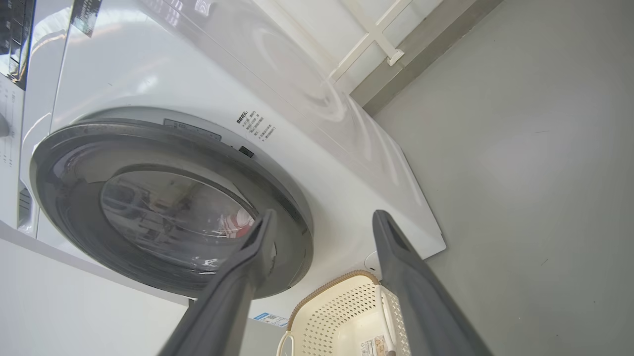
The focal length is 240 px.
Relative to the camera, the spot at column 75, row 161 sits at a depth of 331 mm.
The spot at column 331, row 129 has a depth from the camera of 418 mm.
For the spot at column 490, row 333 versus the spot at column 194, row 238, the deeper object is the spot at column 194, row 238.
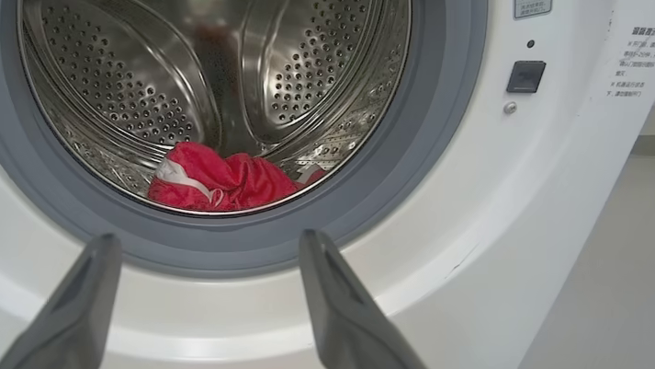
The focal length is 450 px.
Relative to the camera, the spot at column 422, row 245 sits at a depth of 399 mm.
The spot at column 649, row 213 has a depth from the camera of 1091 mm.
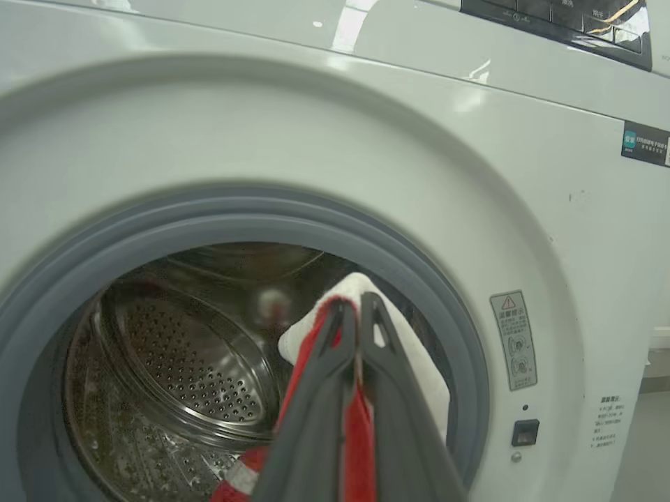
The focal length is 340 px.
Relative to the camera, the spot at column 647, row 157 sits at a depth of 214 mm.
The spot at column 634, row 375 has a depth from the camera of 242 mm.
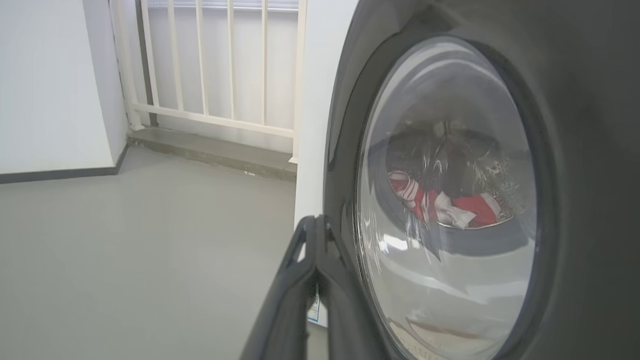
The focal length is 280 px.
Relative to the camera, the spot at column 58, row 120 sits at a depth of 1113 mm.
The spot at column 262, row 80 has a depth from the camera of 1155 mm.
